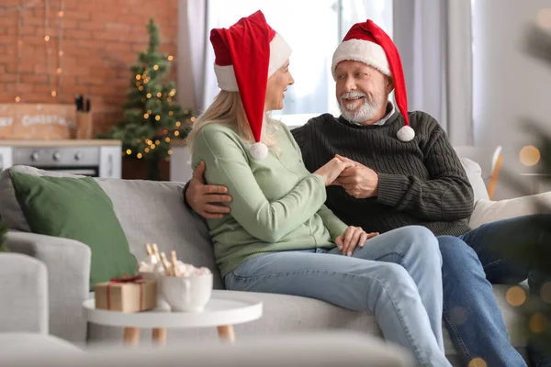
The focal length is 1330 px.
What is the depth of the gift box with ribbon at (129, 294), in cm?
322.7
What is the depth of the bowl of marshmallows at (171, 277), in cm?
324.4
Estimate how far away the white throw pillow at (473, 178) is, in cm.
482.8
